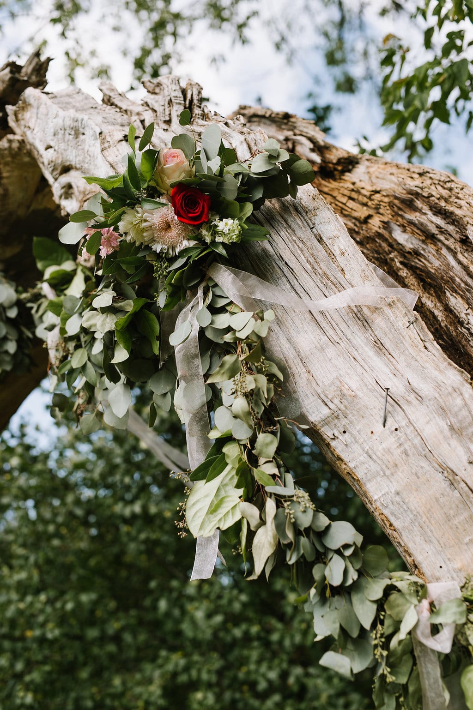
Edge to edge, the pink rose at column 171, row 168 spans 0.049 meters.
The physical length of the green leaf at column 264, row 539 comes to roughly 0.093 meters.
